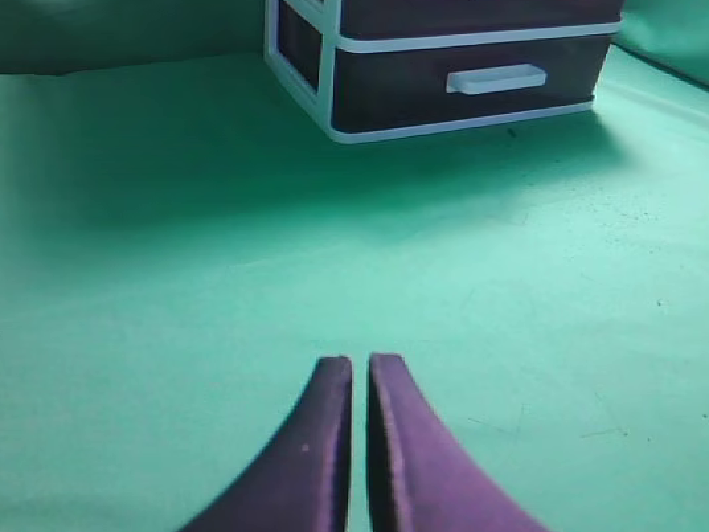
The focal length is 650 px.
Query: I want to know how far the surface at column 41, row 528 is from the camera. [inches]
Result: 11.7 inches.
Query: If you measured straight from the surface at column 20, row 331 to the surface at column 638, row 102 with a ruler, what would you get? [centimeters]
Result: 73.4 centimeters.
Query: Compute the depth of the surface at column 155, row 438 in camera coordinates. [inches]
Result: 13.4 inches.
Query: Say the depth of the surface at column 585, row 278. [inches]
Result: 19.7 inches.
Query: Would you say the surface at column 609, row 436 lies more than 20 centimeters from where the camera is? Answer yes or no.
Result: Yes.
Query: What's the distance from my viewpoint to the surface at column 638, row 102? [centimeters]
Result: 80.7 centimeters.
